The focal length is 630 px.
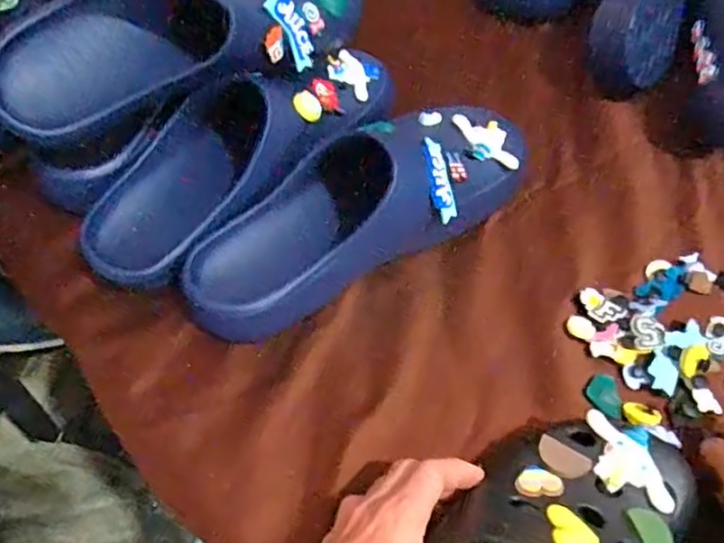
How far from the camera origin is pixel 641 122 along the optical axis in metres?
0.596

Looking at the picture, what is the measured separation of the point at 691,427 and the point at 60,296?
0.537 m

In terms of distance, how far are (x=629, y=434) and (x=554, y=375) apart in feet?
0.277

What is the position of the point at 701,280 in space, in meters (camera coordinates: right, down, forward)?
(0.269, 0.008, 0.495)

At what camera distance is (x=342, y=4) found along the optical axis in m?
0.479

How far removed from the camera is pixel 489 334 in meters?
0.472

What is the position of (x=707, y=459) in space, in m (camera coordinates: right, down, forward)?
(0.223, 0.121, 0.403)

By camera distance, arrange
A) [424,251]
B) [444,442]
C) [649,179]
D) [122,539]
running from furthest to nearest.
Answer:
[122,539]
[649,179]
[424,251]
[444,442]

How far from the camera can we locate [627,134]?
0.591 meters

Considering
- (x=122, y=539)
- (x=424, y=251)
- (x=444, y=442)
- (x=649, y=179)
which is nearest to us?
(x=444, y=442)

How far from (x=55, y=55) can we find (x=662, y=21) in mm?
544

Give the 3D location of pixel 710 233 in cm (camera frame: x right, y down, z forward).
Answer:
(29.6, -3.2, 53.0)

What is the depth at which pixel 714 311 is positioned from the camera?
486 millimetres

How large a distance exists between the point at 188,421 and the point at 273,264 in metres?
0.126

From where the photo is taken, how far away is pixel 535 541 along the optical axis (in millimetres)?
333

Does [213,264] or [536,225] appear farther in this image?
[536,225]

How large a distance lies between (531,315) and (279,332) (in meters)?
0.193

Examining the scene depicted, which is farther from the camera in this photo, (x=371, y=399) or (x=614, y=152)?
(x=614, y=152)

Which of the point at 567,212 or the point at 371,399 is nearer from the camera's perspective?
the point at 371,399

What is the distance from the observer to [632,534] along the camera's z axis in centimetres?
34.0

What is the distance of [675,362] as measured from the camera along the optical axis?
1.478ft

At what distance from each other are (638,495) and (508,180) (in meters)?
0.252

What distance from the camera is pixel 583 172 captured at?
567 millimetres
